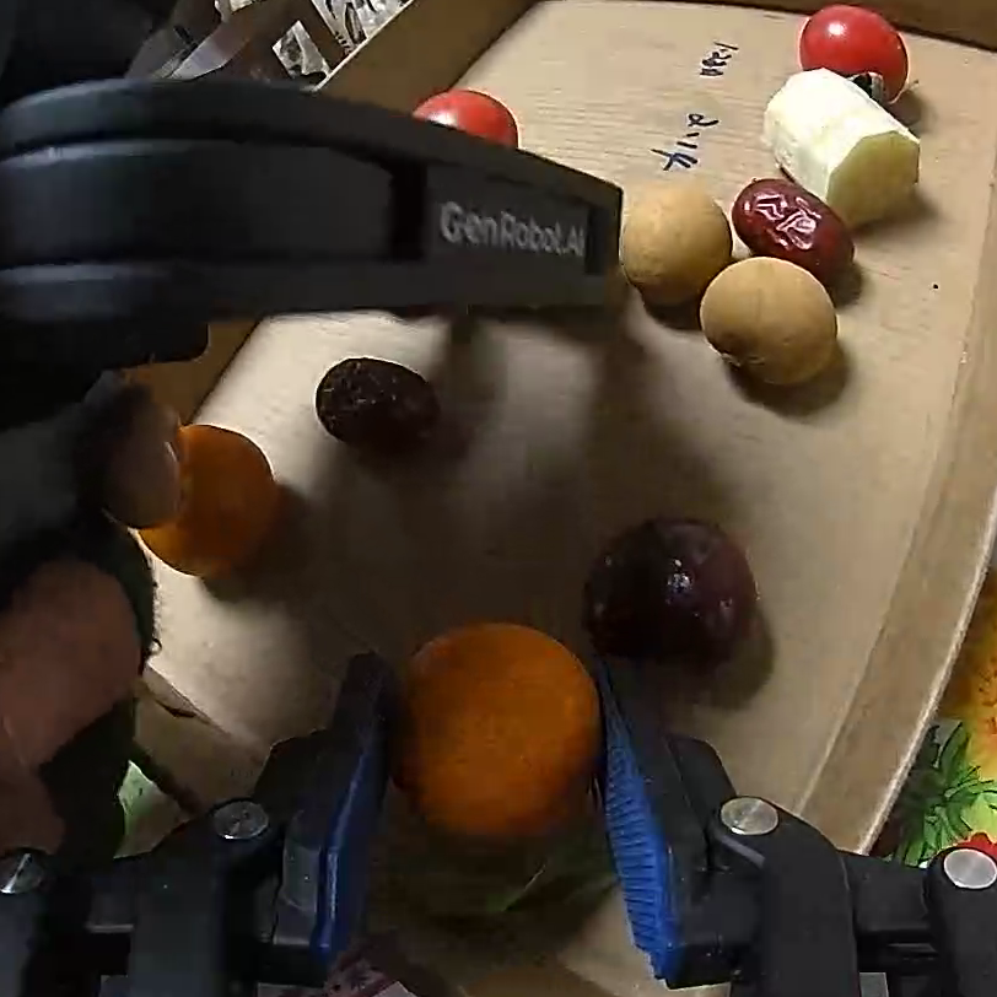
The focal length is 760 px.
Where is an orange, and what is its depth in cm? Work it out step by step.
Pixel: (231, 497)
Endpoints: (189, 573), (243, 434)
Span in pixels = √((243 − 189)² + (573 − 434)²) = 149 px
Real span ≈ 3.5 cm
Depth = focal length × real span ÷ span in pixels = 760 × 3.5 ÷ 149 = 17.9 cm
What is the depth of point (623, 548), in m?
0.125
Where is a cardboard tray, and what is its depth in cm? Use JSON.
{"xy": [858, 486], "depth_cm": 13.7}
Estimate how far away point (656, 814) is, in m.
0.078
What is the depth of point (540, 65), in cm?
24.5
